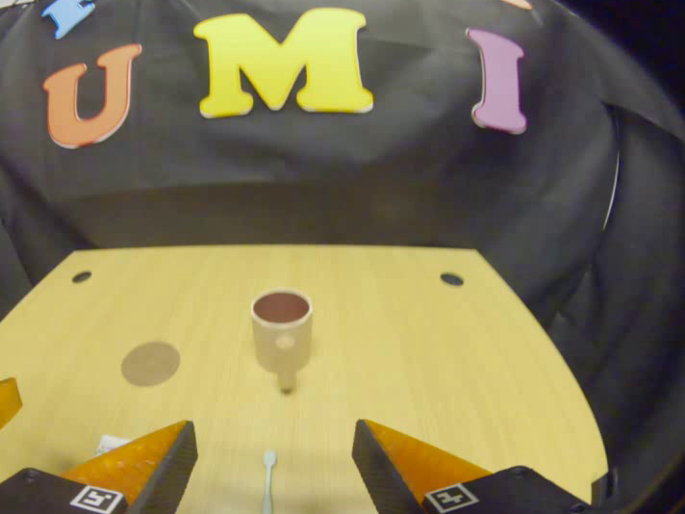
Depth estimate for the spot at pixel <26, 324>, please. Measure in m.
Around 0.356 metres.

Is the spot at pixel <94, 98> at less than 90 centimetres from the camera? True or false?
True.

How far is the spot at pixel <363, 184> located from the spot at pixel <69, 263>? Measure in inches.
Best guess: 31.0 inches.

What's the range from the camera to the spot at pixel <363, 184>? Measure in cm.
The camera is 65.3 centimetres from the spot at pixel <363, 184>.

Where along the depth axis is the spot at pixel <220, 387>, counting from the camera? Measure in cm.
Its depth is about 34.8 centimetres.

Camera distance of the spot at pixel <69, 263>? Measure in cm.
Looks like 59.4 centimetres.

